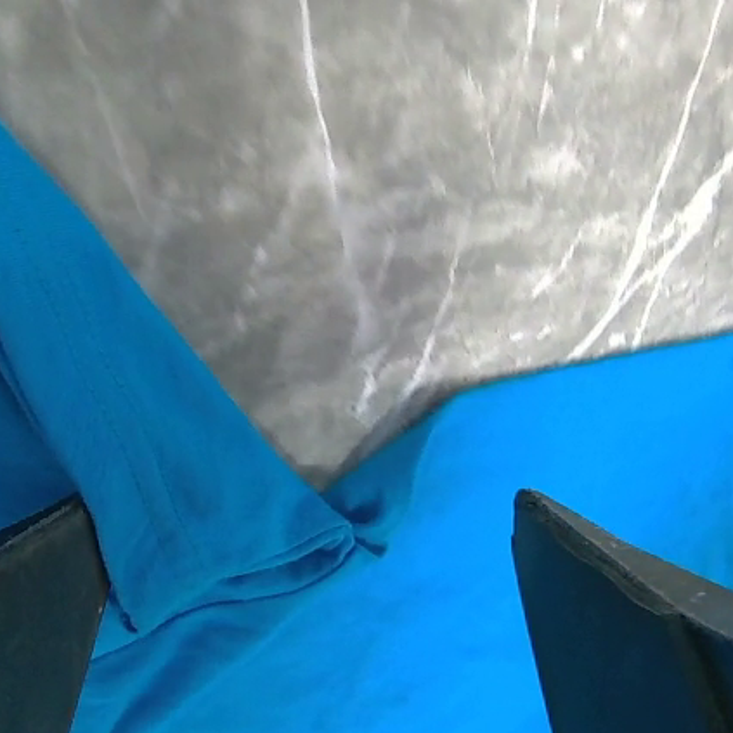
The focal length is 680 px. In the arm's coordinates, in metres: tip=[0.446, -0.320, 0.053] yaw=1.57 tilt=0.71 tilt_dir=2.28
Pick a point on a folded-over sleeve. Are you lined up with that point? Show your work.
Folded-over sleeve: at (104, 435)
Where the gripper would land if lowered straight down: (263, 454)
Offset right in the picture ≈ -0.037 m
Offset up in the picture ≈ 0.015 m
Picture right, in the arm's axes = (cos(yaw), sin(yaw)) = (cos(1.57), sin(1.57)) = (0.001, 1.000)
Picture up, in the arm's axes = (-sin(yaw), cos(yaw)) = (-1.000, 0.001)
Move = offset right × picture right + offset up × picture up = -0.037 × (0.001, 1.000) + 0.015 × (-1.000, 0.001) = (-0.015, -0.037) m
Goal = tip + move = (0.446, -0.320) + (-0.015, -0.037) = (0.431, -0.357) m
Length of the move = √((-0.015)² + (-0.037)²) = 0.040 m
Lined up (within 0.02 m)? 0.040 ≥ 0.02, so no
